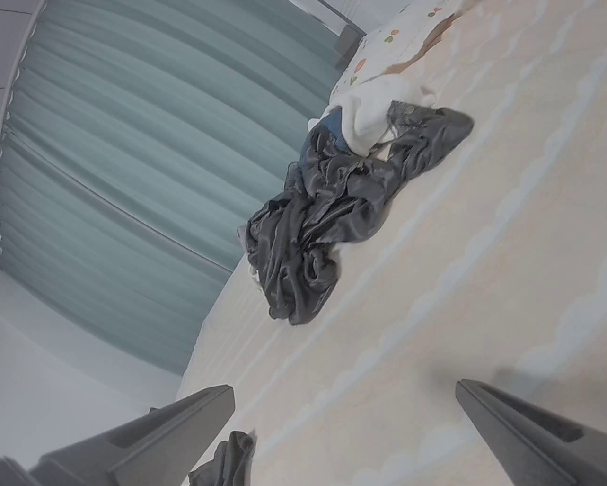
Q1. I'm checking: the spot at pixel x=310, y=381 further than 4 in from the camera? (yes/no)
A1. Yes.

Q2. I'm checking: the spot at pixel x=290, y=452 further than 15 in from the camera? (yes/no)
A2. No.

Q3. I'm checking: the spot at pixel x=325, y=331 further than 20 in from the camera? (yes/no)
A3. No.

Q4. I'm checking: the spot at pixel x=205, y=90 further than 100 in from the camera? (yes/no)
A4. No.

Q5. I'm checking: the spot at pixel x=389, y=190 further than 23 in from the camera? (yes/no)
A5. No.

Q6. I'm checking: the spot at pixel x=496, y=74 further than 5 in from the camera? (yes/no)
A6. Yes.

